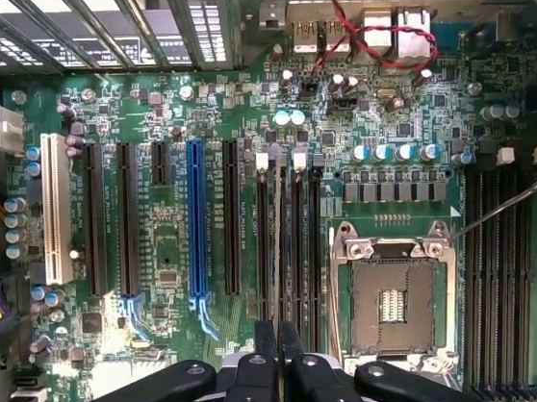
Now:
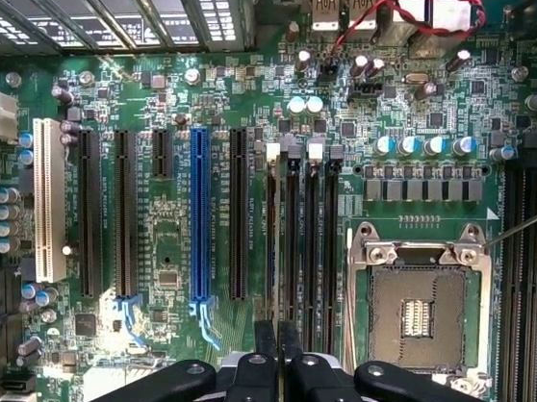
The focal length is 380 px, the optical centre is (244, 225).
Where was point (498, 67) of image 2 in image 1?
[457, 83]
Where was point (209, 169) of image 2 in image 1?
[204, 177]
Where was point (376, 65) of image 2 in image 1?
[351, 83]
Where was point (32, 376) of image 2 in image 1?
[42, 373]
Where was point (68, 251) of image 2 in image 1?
[76, 255]
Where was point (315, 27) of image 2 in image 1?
[296, 49]
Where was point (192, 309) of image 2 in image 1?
[192, 304]
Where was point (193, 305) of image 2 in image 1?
[193, 300]
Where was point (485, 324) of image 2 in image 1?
[452, 309]
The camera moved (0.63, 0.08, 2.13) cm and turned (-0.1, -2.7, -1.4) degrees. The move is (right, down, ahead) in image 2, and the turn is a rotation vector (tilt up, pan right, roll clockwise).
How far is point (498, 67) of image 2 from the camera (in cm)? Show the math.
Match in image 1: (457, 83)
Lens distortion: small
Without the rotation = (457, 83) rotated by (0.1, 2.7, 1.4) degrees = (485, 84)
Disparity in y = 84 - 67 = 17 px
Pixels from centre = 84 - 225 = -141 px
Depth = (focal length × move down - pixels from centre × move ahead) / disparity = (380 × 0.08 - (-141) × 2.13) / 17 = (30.4 - (-300.33)) / 17 = 330.73 / 17 = 19.5 cm
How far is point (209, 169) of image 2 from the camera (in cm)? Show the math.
Match in image 1: (204, 177)
Lens distortion: small
Without the rotation = (204, 177) rotated by (0.1, 2.7, 1.4) degrees = (223, 176)
Disparity in x = 223 - 209 = 14 px
Pixels from centre = 223 - 244 = -21 px
Depth = (focal length × move right - pixels from centre × move ahead) / disparity = (380 × 0.63 - (-21) × 2.13) / 14 = (239.4 - (-44.73)) / 14 = 284.13 / 14 = 20.3 cm
